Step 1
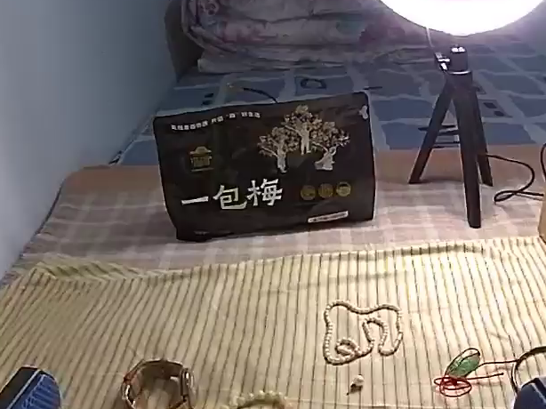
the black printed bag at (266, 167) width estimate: 14cm
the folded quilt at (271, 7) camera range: 128cm
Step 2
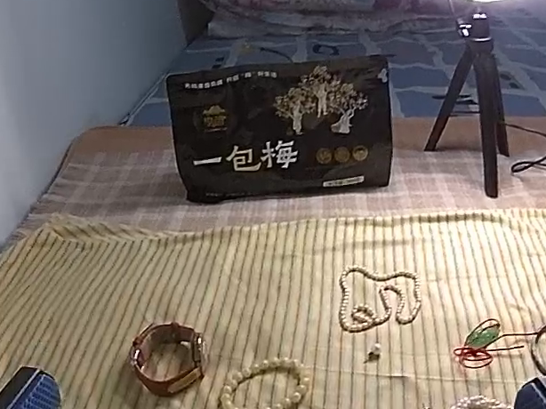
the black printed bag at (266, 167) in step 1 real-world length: 24cm
